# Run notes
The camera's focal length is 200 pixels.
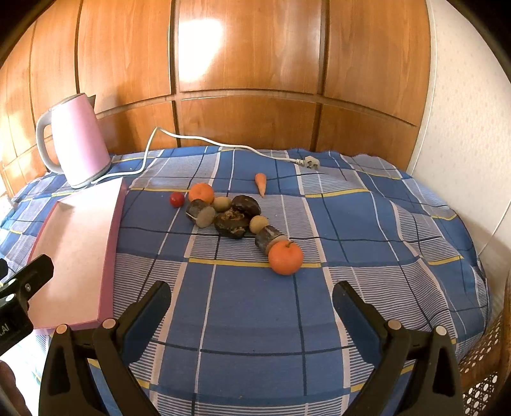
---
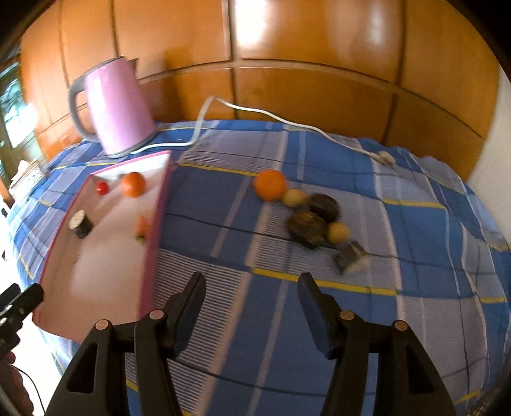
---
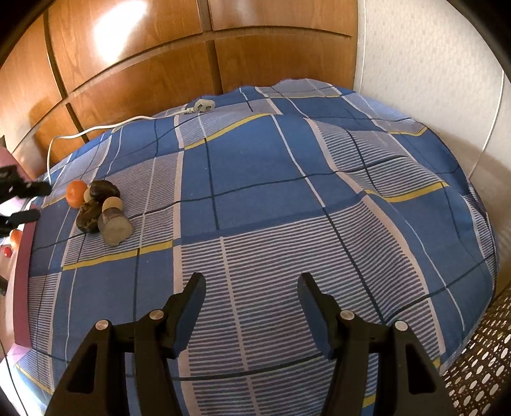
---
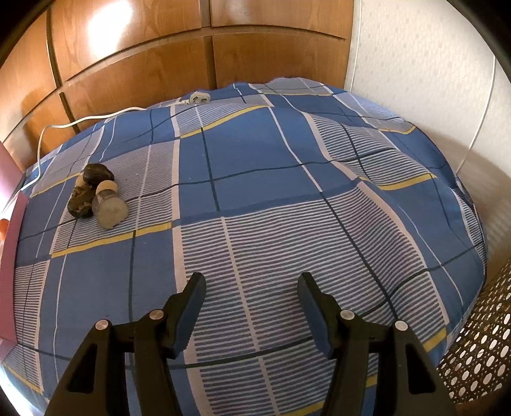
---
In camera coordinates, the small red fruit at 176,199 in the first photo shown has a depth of 30.4 cm.
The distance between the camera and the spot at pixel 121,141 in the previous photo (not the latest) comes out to 29.6 cm.
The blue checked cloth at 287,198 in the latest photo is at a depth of 17.0 cm.
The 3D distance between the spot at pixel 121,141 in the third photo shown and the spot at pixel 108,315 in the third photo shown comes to 32.2 cm.
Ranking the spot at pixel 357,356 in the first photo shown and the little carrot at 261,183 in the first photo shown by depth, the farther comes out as the little carrot at 261,183 in the first photo shown.
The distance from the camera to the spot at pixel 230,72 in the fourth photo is 36.9 cm.
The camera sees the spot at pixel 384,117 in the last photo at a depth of 30.4 cm.
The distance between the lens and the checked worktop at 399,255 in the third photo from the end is 19.3 cm.
